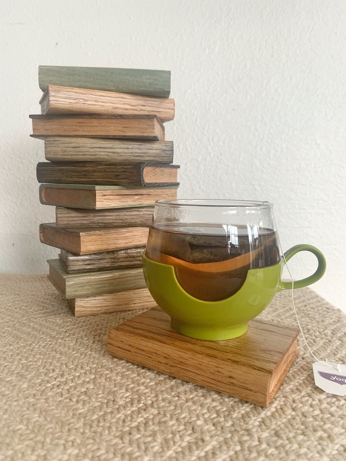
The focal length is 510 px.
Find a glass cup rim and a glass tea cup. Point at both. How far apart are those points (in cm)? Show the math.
Glass cup rim: pixel (215, 203), depth ≈ 39.2 cm
Glass tea cup: pixel (216, 263), depth ≈ 33.1 cm
Difference across the image ≈ 4.2 cm
Depth difference = 39.2 − 33.1 = 6.1 cm
Straight-line distance = √(difference across the image² + depth difference²) = √(4.2² + 6.1²) = 7.4 cm
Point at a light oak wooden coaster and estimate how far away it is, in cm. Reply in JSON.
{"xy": [210, 359], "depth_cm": 32.5}
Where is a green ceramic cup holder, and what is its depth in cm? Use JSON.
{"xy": [227, 308], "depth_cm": 33.4}
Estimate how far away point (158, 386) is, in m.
0.327
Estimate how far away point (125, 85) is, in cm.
46.0
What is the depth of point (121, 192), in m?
0.441
